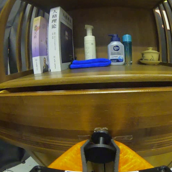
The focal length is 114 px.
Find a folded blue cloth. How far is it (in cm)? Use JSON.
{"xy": [90, 63], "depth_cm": 35.8}
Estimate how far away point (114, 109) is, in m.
0.127
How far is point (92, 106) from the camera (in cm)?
12.7
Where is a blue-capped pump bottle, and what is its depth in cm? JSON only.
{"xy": [116, 50], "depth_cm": 37.8}
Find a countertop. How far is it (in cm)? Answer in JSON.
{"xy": [103, 76], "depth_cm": 18.0}
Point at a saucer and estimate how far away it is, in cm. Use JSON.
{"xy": [150, 62], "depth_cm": 39.2}
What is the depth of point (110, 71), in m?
0.222
